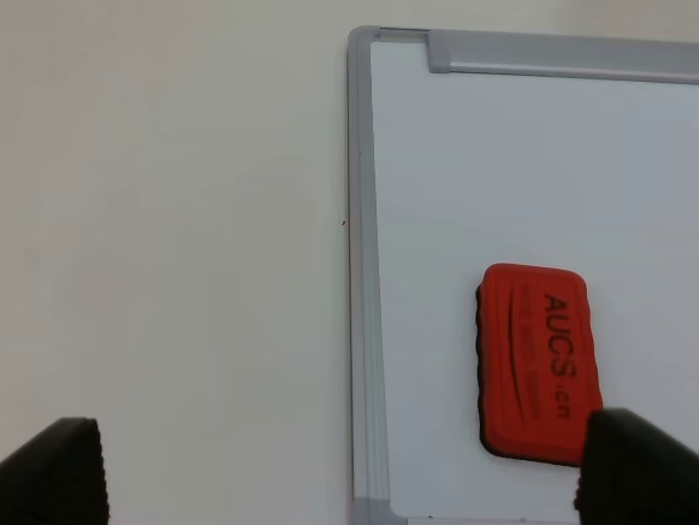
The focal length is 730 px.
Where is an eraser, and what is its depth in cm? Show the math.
Pixel: (533, 357)
Endpoints: (478, 366), (596, 364)
Apparent size = √((596 − 478)² + (366 − 364)²) = 118 px
Physical size ≈ 6.1 cm
Depth = focal length × physical size ÷ apparent size = 730 × 6.1 ÷ 118 = 37.7 cm
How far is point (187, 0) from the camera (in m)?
0.599
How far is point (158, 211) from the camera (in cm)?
45.8
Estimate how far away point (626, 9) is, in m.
0.624
